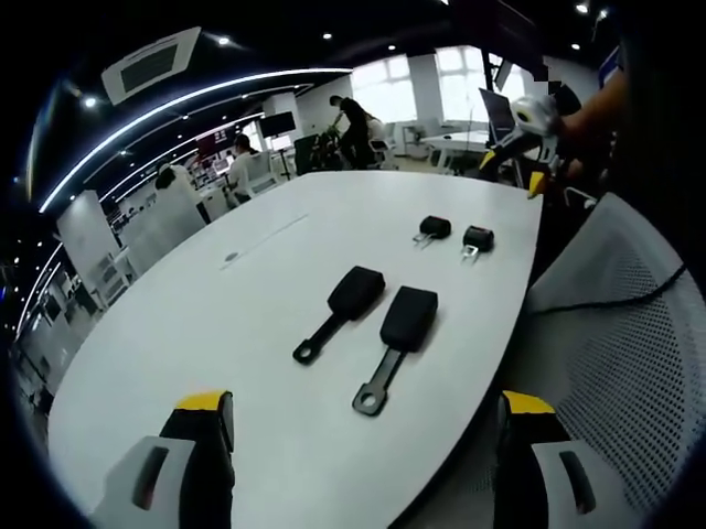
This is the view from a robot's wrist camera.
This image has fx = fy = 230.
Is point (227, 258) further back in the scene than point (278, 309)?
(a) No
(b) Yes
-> (b)
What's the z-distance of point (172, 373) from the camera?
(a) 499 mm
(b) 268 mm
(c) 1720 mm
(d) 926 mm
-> (b)
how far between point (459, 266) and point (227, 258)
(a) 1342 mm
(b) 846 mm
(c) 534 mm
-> (c)
